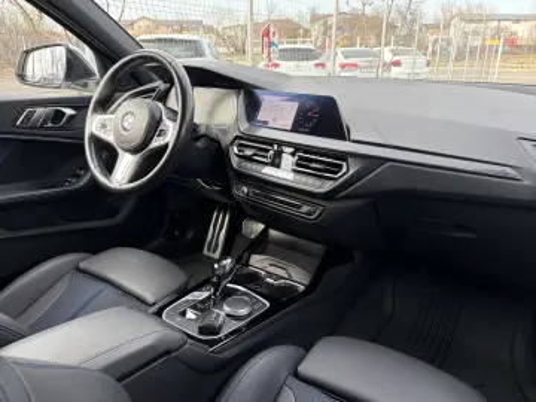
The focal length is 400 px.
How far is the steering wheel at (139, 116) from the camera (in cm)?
102.9
